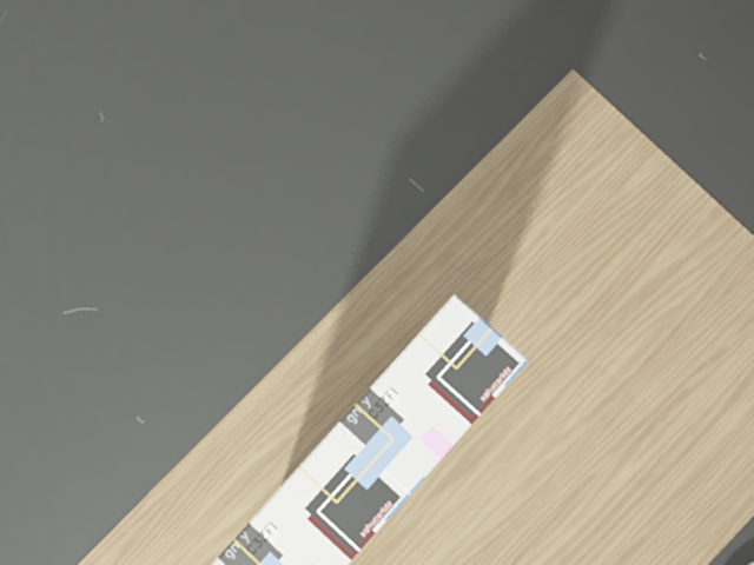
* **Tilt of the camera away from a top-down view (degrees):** 7
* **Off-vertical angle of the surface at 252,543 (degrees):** 90
